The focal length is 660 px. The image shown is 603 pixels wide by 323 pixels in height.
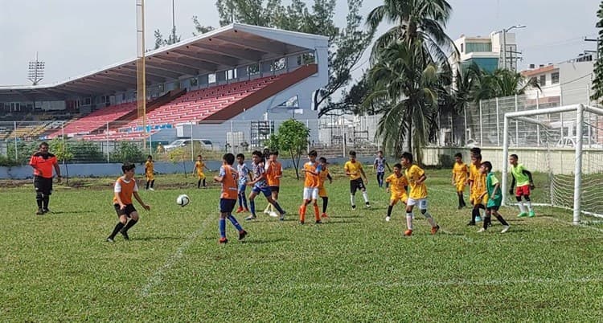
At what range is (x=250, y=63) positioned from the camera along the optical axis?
54.2 meters

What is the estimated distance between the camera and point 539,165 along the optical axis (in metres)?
24.2

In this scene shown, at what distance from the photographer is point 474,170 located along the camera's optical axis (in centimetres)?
1371

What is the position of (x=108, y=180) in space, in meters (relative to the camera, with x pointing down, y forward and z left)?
(0.93, 32.47, 9.48)

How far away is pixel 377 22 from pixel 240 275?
2894 centimetres

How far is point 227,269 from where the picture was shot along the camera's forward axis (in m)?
9.02

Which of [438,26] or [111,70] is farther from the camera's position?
[111,70]

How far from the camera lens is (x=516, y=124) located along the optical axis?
26.9m

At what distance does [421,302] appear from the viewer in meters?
7.08

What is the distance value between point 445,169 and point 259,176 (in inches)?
822

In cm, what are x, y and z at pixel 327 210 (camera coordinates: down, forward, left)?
(125, 1669, -66)

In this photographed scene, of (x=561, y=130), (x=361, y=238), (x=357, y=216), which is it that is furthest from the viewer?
(x=561, y=130)

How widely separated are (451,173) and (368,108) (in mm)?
5840

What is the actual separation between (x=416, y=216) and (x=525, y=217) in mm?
2337

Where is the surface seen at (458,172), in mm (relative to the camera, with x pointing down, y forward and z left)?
(265, 16141, -3833)

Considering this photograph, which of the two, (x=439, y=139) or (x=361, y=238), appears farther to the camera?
(x=439, y=139)

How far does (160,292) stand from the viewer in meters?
7.80

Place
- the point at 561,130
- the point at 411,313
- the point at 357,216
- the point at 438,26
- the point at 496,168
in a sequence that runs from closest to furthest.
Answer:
the point at 411,313 → the point at 357,216 → the point at 561,130 → the point at 496,168 → the point at 438,26

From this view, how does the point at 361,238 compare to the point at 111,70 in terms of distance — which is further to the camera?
the point at 111,70

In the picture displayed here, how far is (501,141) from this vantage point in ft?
95.0

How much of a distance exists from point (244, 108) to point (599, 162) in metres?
30.4

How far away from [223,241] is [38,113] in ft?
232

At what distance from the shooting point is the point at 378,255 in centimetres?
991
